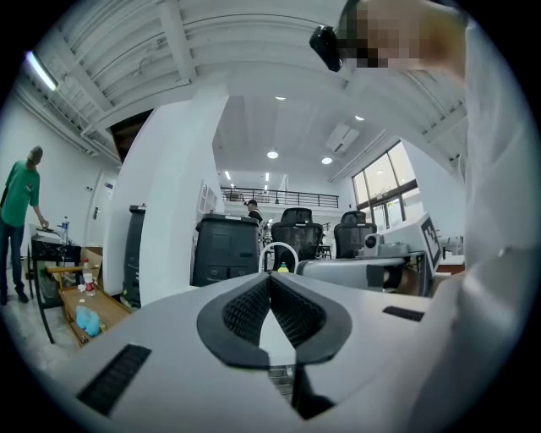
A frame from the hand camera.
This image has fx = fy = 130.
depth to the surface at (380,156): 387 cm
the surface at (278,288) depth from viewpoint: 9 cm
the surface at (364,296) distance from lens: 6 cm
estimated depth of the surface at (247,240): 107 cm
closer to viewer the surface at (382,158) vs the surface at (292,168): the surface at (382,158)
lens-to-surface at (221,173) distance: 636 cm
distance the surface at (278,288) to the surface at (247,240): 102 cm
